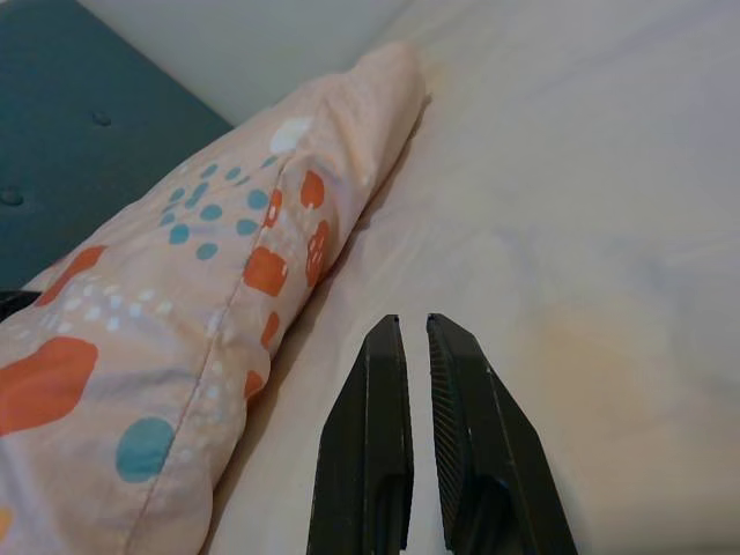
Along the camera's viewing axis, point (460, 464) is 2.8 inches out.
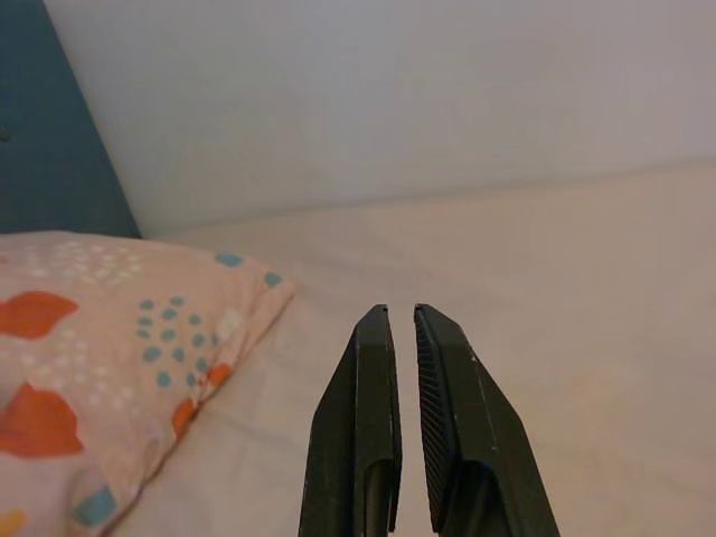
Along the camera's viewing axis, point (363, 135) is 32.3 inches out.
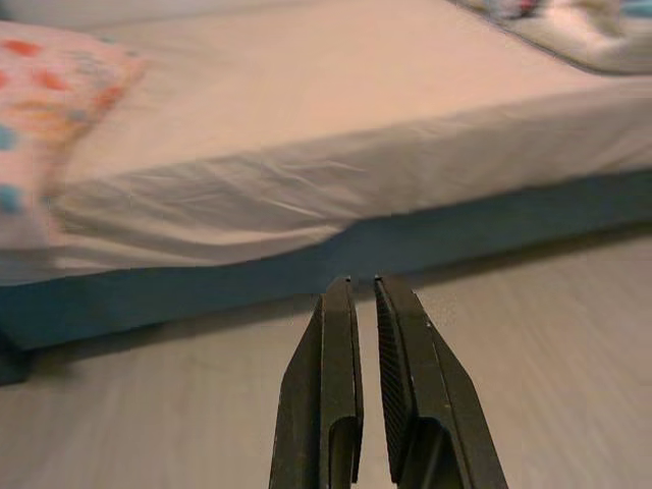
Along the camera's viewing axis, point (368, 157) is 27.6 inches out.
